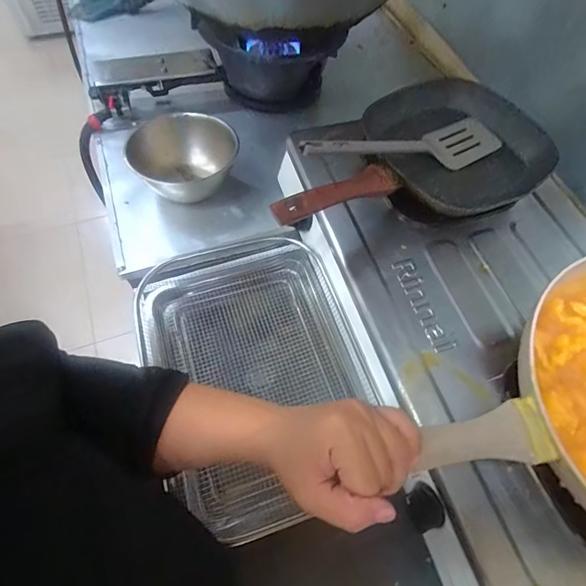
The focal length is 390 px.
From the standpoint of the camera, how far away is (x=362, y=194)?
1.619 feet

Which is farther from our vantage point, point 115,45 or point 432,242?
point 115,45

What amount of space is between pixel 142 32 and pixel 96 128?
444mm

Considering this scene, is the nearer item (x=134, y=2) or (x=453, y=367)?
(x=453, y=367)

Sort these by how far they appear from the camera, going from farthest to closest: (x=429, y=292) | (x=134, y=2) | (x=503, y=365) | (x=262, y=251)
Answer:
1. (x=134, y=2)
2. (x=262, y=251)
3. (x=429, y=292)
4. (x=503, y=365)

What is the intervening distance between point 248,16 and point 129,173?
333 mm

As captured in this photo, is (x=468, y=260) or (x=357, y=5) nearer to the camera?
(x=468, y=260)

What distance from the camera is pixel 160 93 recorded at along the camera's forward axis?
0.83 metres

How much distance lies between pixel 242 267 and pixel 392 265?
9.55 inches

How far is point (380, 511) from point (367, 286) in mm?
297

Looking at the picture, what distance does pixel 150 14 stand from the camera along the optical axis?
3.313ft

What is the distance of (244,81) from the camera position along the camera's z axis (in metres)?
0.80

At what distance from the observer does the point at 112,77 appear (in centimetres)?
75.4

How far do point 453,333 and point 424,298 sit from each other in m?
0.06

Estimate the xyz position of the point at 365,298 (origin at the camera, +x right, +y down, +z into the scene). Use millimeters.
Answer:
(94, 7, 501)

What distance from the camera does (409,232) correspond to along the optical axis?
0.55m

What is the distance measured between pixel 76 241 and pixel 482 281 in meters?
1.89

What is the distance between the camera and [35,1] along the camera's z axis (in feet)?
6.54

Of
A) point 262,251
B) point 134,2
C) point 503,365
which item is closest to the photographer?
point 503,365

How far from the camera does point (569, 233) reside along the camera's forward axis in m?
0.52

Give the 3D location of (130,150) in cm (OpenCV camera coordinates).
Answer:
(-29.7, -26.1, 70.9)

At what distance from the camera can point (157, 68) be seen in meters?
0.78

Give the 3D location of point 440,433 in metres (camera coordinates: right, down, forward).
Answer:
(0.117, 0.112, 0.309)
